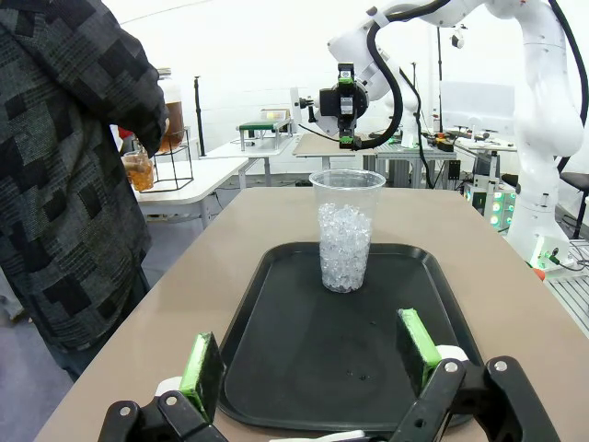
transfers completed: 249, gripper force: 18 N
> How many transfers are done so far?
249 transfers have been completed.
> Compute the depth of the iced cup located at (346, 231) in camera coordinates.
1.3 feet
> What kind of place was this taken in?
It looks like a robotics lab or workshop with white walls and several work tables.
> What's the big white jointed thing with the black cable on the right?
It's a robot arm.
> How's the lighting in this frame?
Bright and fairly even.
